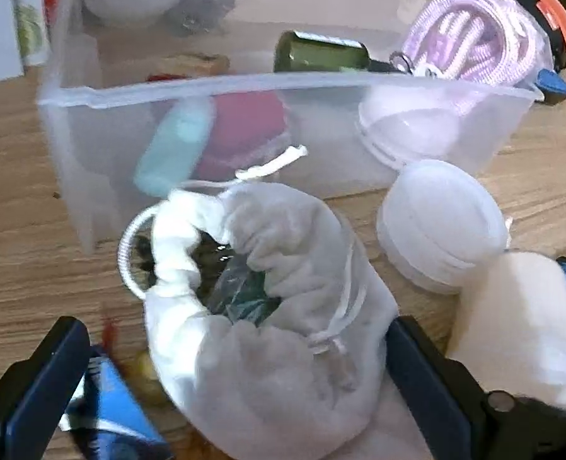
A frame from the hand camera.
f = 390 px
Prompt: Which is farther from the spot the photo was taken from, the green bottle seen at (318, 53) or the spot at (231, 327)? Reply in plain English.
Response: Between the green bottle seen at (318, 53) and the spot at (231, 327), the more distant from the lens is the green bottle seen at (318, 53).

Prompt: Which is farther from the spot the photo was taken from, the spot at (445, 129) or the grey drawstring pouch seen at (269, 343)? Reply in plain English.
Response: Between the spot at (445, 129) and the grey drawstring pouch seen at (269, 343), the more distant from the lens is the spot at (445, 129).

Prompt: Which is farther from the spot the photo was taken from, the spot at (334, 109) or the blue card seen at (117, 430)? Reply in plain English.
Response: Between the spot at (334, 109) and the blue card seen at (117, 430), the more distant from the lens is the spot at (334, 109).

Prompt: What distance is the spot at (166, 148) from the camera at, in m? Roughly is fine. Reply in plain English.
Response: Along the camera's viewing axis, the spot at (166, 148) is 0.12 meters out.

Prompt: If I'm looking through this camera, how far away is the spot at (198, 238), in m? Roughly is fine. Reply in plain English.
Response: The z-distance from the camera to the spot at (198, 238) is 0.11 meters.

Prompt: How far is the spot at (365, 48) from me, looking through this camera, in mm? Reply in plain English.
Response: The spot at (365, 48) sits 218 millimeters from the camera.

